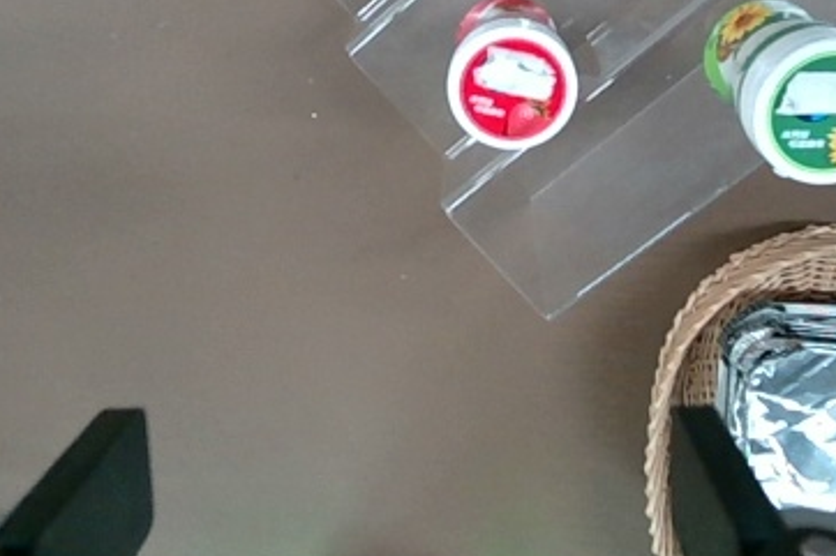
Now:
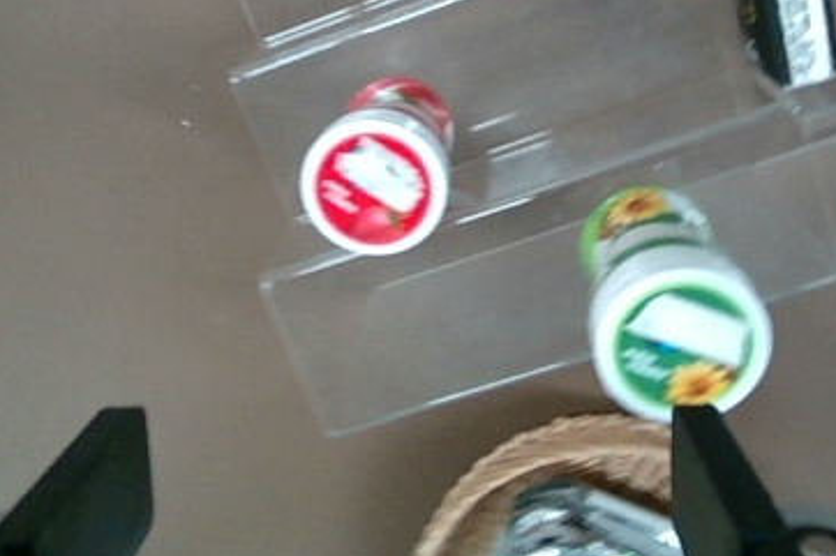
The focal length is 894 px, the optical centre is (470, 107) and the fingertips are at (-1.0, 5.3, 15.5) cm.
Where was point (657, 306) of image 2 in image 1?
[796, 85]
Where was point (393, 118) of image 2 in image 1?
[507, 23]
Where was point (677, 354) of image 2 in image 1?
[828, 120]
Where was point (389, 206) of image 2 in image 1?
[531, 99]
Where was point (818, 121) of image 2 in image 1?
out of view
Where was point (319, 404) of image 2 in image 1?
[530, 294]
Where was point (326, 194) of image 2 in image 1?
[476, 108]
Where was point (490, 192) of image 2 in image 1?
[604, 68]
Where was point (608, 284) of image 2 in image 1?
[746, 88]
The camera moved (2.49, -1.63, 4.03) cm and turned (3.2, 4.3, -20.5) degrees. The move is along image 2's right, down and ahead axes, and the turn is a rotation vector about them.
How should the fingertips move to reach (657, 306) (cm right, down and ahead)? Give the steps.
Match in image 1: (796, 85)
Lens distortion: small
Without the rotation = (796, 85) rotated by (-3.2, -4.3, 20.5) degrees = (703, 235)
Shift in y = 235 - 306 = -71 px
Pixels from centre = 235 - 107 = 128 px
Depth = (focal length * move down - pixels from centre * move ahead) / shift = (894 * (-1.63) - 128 * 4.03) / (-71) = (-1457.22 - 515.84) / (-71) = -1973.06 / (-71) = 27.8 cm
Right of the camera = (x - centre x) * depth / focal length = (657 - 470) * 27.8 / 894 = 5.8 cm
Down from the camera = (y - centre y) * depth / focal length = (306 - 107) * 27.8 / 894 = 6.2 cm
From the fingertips = (right, down, depth) - fingertips = (5.8, 6.2, 27.8) - (-1.0, 5.3, 15.5) = (6.8, 0.9, 12.3) cm
Would the fingertips close on that exact spot? no
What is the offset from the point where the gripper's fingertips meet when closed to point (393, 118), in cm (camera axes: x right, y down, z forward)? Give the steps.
Match in image 1: (507, 23)
Lens distortion: small
Without the rotation = (507, 23) rotated by (-3.2, -4.3, 20.5) degrees = (459, 79)
Shift in x = 459 - 393 = 66 px
Pixels from centre = 459 - 470 = -11 px
Depth = (focal length * move right - pixels from centre * move ahead) / shift = (894 * 2.49 - (-11) * 4.03) / 66 = (2226.06 - (-44.33)) / 66 = 2270.39 / 66 = 34.4 cm
Right of the camera = (x - centre x) * depth / focal length = (393 - 470) * 34.4 / 894 = -3.0 cm
Down from the camera = (y - centre y) * depth / focal length = (118 - 107) * 34.4 / 894 = 0.4 cm
From the fingertips = (right, down, depth) - fingertips = (-3.0, 0.4, 34.4) - (-1.0, 5.3, 15.5) = (-2.0, -4.9, 18.9) cm
Would the fingertips close on that exact spot? no
